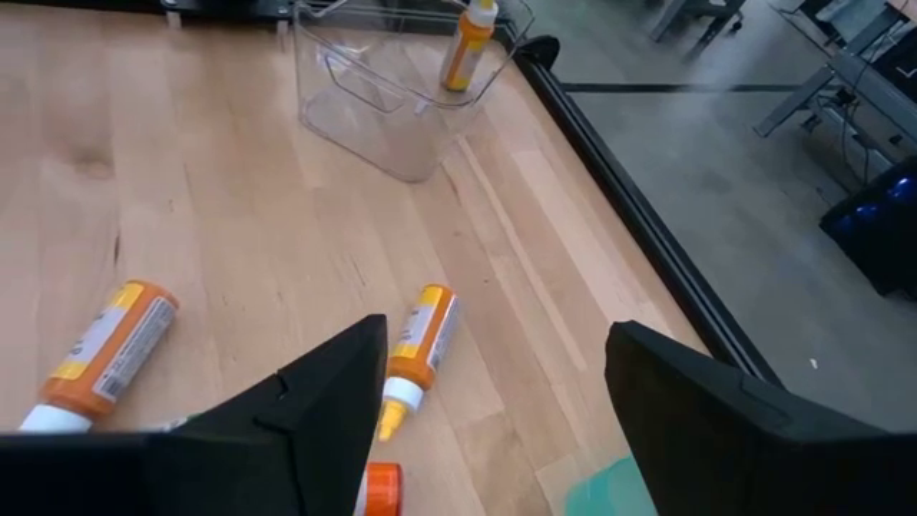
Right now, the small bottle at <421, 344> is 23.0 cm from the gripper tips.
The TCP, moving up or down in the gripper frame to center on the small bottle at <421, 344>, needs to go 12.1 cm down.
